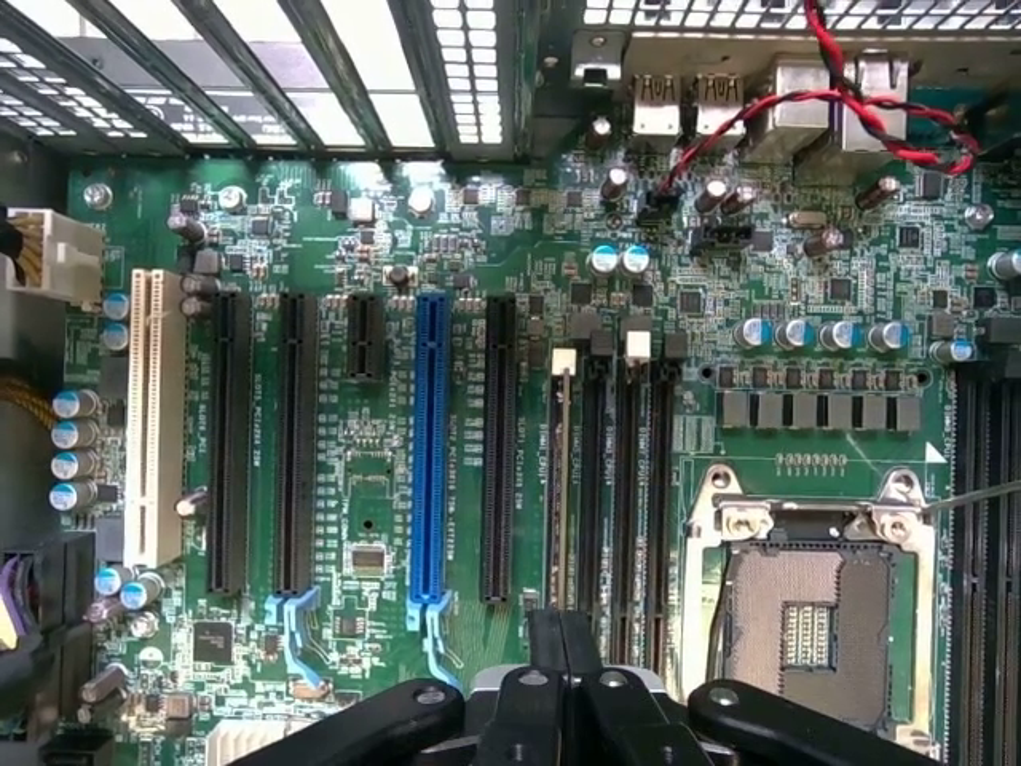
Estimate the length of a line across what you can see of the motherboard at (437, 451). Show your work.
Physical size ~ 27.1 cm
Opposite edges: (60, 456), (955, 445)
Apparent size = sqrt((955 - 60)**2 + (456 - 445)**2) = 895 px
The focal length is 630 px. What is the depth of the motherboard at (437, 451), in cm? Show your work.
Depth = focal length * physical size / apparent size = 630 * 27.1 / 895 = 19.1 cm
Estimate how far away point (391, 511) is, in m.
0.193
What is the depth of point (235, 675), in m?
0.193
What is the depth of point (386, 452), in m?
0.193
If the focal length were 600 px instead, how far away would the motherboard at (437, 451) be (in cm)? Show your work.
Depth = focal length * physical size / apparent size = 600 * 27.1 / 895 = 18.2 cm
